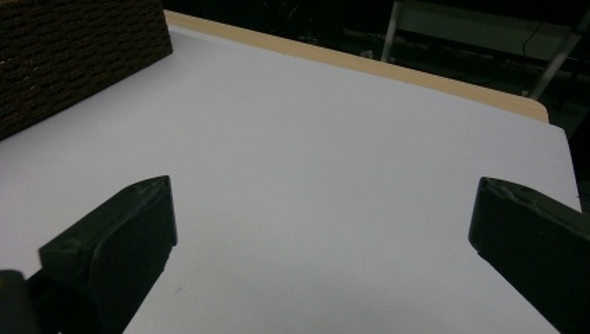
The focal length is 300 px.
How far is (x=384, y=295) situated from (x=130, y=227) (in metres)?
0.207

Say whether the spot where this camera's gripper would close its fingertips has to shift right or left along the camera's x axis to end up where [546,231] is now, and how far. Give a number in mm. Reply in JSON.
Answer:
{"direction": "right", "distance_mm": 48}

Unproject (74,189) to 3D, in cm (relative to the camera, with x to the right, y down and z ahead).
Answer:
(-21.0, 2.2, 28.7)

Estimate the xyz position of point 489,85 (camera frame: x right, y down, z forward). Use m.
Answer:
(1.050, -0.440, 1.610)

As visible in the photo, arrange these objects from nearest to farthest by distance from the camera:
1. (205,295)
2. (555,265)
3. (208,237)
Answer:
(555,265) < (205,295) < (208,237)

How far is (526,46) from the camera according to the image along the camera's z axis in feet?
4.553

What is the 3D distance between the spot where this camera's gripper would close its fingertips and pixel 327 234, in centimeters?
15.7

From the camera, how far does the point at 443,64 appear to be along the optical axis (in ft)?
5.774

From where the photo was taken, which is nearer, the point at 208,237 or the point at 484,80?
the point at 208,237

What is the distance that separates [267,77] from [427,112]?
226mm

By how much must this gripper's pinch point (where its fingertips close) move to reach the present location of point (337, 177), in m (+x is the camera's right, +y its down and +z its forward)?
(0.035, 0.002, 0.194)

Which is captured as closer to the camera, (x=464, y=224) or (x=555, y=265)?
(x=555, y=265)

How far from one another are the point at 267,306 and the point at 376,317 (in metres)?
0.078

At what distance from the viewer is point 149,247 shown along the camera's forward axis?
73 millimetres

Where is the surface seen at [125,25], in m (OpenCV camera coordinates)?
(-0.227, -0.192, 0.405)

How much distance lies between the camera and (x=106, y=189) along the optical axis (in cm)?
28.8

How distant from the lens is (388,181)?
0.995 feet

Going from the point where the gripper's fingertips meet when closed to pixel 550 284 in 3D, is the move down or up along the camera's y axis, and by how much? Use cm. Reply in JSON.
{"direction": "down", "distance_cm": 1.8}

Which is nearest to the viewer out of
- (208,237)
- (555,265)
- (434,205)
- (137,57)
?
(555,265)

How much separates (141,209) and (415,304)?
216 mm

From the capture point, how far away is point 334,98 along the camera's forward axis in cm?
40.6

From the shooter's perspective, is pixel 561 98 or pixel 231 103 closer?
pixel 231 103

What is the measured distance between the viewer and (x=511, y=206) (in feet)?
0.246

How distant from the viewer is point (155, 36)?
17.75 inches

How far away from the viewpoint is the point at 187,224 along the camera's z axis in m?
0.263

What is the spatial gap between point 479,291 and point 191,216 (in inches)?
9.53

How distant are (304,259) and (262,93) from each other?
0.809ft
